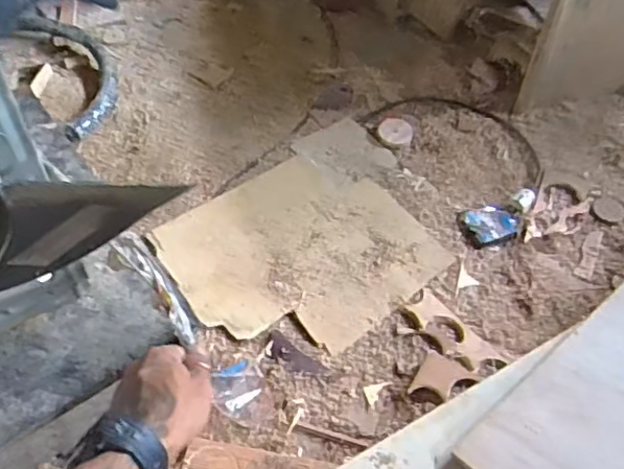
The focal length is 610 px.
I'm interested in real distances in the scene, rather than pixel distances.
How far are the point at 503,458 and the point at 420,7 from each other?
106.3cm

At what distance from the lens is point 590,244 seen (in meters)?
1.04

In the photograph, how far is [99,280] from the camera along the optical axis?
586mm

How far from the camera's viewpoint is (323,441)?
2.611ft

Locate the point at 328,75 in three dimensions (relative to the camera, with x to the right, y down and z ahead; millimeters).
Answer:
(37, -352, 1366)

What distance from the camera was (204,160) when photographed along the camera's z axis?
1169mm

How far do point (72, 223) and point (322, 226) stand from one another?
66.8 centimetres

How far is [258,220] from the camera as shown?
103.9 cm

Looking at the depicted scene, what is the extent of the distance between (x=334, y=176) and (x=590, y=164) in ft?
1.57

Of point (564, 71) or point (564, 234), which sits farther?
point (564, 71)

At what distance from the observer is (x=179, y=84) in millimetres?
1343

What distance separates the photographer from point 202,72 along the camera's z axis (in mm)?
1383

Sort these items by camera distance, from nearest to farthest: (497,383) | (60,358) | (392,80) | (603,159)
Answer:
(60,358)
(497,383)
(603,159)
(392,80)

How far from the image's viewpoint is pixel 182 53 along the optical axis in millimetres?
1444

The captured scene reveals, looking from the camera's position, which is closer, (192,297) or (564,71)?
(192,297)

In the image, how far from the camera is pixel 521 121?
1226 millimetres

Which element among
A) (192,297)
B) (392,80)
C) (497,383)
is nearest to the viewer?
(497,383)

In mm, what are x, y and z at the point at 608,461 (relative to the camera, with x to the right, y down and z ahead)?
(342, 261, 705)

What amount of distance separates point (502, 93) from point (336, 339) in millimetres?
679

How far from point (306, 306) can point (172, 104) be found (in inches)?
23.30

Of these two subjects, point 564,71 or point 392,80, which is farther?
point 392,80

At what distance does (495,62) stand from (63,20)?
1.03m

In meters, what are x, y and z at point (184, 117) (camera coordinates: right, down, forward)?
(-0.261, -0.240, 1.255)
